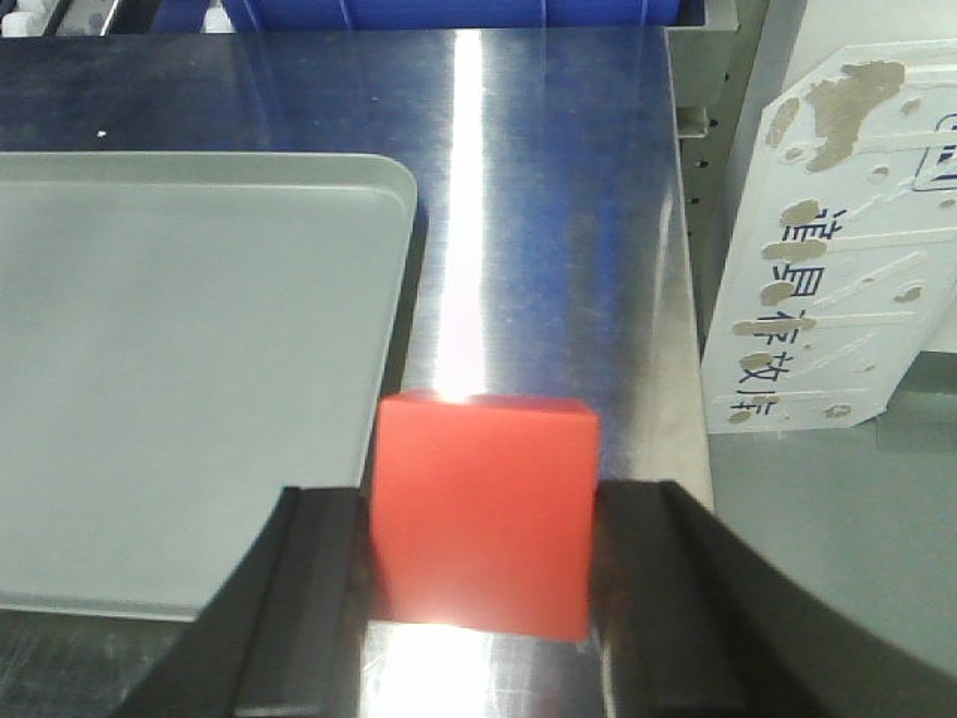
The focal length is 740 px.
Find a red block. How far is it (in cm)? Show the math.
Position in the image: (483, 489)
Edges: (371, 507), (592, 521)
Size in pixels = √((592 - 371)² + (521 - 507)²) = 221 px
Physical size ≈ 3.1 cm
Depth = focal length · physical size / size in pixels = 740 · 3.1 / 221 = 10.4 cm
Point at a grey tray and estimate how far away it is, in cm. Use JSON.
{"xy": [198, 302], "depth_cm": 36.6}
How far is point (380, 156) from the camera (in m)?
0.397
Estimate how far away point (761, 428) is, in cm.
112.9
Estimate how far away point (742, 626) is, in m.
0.077
